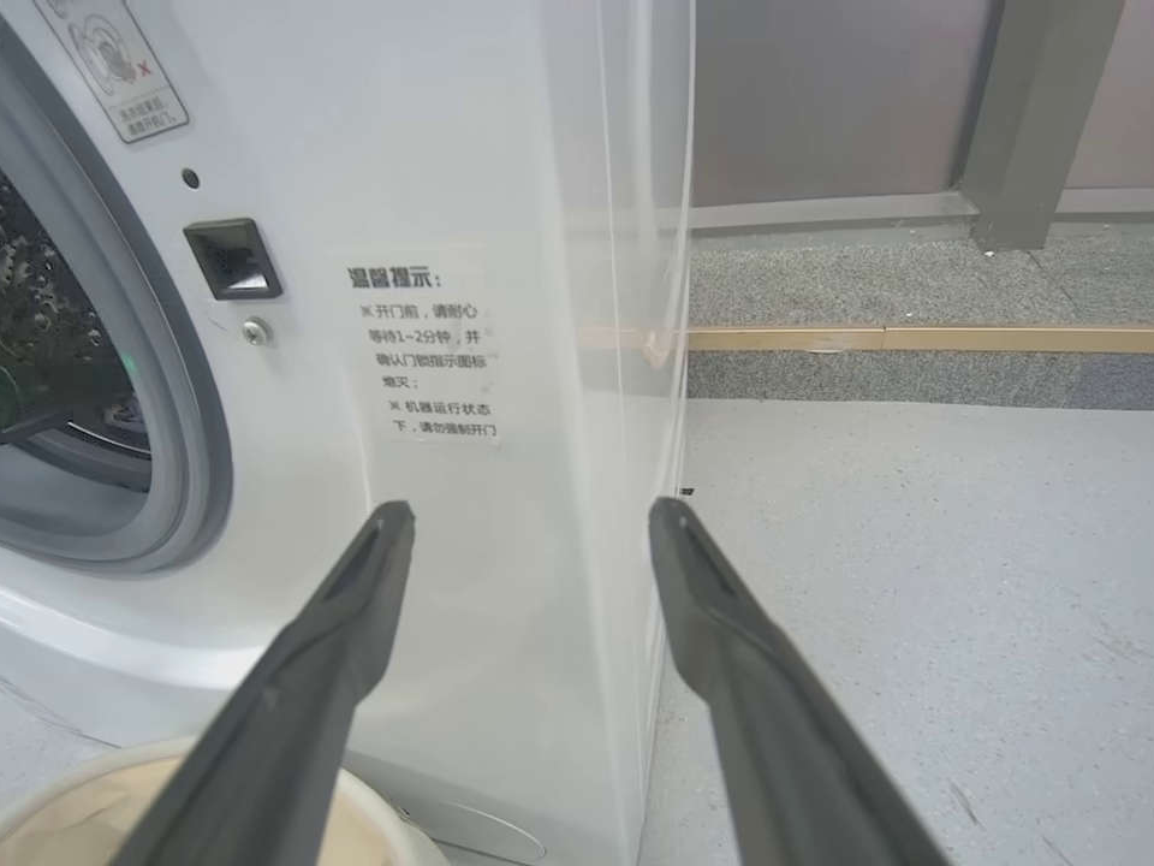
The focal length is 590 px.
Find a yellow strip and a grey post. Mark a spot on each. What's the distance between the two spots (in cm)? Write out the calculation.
Yellow strip: at (968, 338), depth ~ 75.0 cm
Grey post: at (1040, 119), depth ~ 78.0 cm
Difference in the image plane ~ 34.0 cm
Depth difference = 78.0 - 75.0 = 3.0 cm
Straight-line distance = sqrt(difference in the image plane**2 + depth difference**2) = sqrt(34.0**2 + 3.0**2) = 34.1 cm
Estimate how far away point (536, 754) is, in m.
0.278
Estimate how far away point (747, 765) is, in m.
0.066
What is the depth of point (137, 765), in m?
0.348
